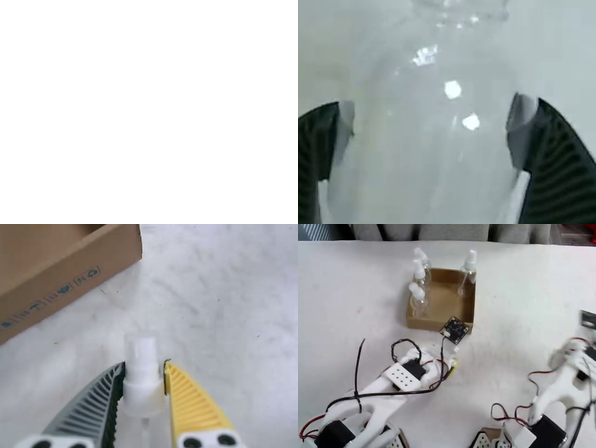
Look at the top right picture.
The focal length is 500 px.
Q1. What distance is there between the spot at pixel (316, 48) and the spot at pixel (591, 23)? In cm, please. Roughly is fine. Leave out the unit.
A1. 10

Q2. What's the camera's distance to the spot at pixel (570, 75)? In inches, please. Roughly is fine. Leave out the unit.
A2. 7

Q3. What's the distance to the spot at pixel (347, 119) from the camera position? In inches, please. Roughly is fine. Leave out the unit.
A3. 5

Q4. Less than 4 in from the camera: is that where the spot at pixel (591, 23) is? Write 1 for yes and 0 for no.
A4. 0

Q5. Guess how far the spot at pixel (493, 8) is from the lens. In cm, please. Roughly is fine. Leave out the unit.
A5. 17

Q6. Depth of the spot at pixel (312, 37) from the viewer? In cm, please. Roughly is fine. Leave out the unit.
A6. 17

